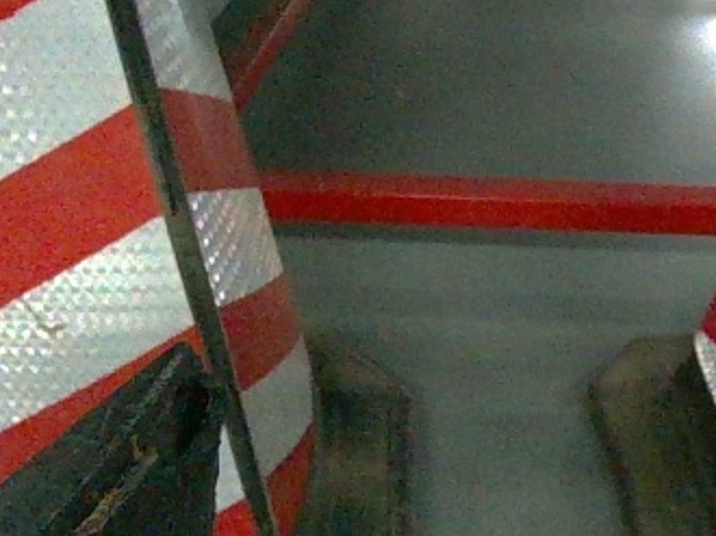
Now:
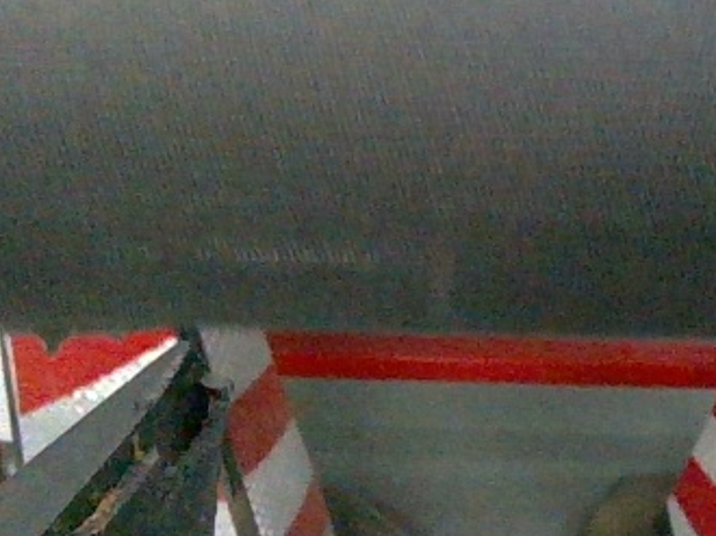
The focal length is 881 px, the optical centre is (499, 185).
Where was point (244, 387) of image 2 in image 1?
[191, 90]
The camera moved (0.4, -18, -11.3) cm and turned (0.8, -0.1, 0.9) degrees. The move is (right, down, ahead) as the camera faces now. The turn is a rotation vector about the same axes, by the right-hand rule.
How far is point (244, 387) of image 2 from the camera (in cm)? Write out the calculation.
In image 1: (191, 90)
Lens distortion: small
Without the rotation = (191, 90) rotated by (-0.8, 0.1, -0.9) degrees = (192, 107)
Shift in y = 107 - 387 = -280 px
Pixels from centre = 107 - 185 = -78 px
Depth = (focal length × move down - pixels from centre × move ahead) / shift = (881 × (-18) - (-78) × (-11.3)) / (-280) = (-15858 - 881.4) / (-280) = -16739.4 / (-280) = 59.8 cm
